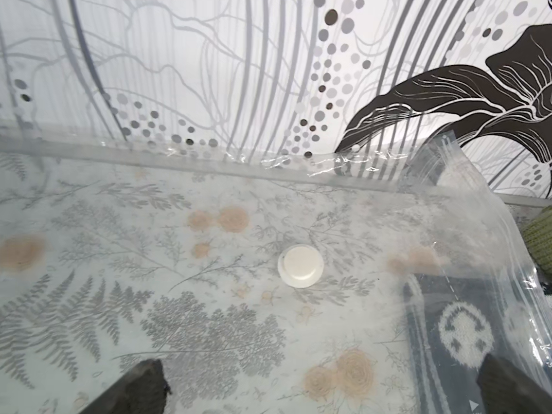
### How far from the camera would you say the round white valve located at [299, 260] is?
384 mm

### From this photo, how wide is the round white valve located at [299, 260]?
52 mm

